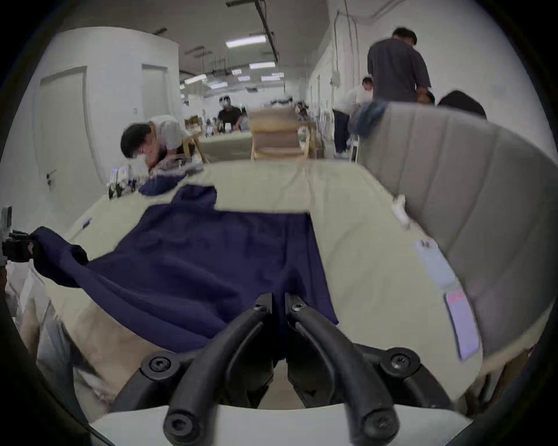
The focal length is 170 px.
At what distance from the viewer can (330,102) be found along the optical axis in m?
3.460

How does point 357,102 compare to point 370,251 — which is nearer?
point 370,251

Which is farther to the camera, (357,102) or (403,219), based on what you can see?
(357,102)

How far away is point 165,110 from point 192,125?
11.204ft

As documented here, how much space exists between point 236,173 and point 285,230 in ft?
1.741

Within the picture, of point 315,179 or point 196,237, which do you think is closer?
point 196,237

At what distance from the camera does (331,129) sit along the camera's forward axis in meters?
3.744

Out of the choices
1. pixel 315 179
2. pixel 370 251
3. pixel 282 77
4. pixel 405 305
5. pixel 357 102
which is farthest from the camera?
pixel 282 77

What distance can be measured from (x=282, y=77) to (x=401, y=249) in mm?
7936

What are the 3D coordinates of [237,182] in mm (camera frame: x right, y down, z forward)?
(-179, -177, 682)

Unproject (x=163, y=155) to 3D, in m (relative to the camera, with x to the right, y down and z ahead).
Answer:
(-0.896, -0.533, 1.011)

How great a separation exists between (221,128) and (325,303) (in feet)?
11.078

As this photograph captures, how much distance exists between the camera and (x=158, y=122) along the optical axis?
0.821 metres

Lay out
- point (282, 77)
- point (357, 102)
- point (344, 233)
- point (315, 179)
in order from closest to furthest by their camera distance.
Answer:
point (344, 233), point (315, 179), point (357, 102), point (282, 77)

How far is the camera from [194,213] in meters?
0.456

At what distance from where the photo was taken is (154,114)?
6.652 ft

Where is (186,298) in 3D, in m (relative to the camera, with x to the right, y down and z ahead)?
(-0.171, 0.138, 0.256)

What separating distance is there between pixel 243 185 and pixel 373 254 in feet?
1.740

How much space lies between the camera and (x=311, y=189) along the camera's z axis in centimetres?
59.8

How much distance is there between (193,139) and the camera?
1206 millimetres

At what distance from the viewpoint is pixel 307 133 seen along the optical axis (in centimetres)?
120.1

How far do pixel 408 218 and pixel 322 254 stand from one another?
352 millimetres

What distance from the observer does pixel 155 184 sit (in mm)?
640
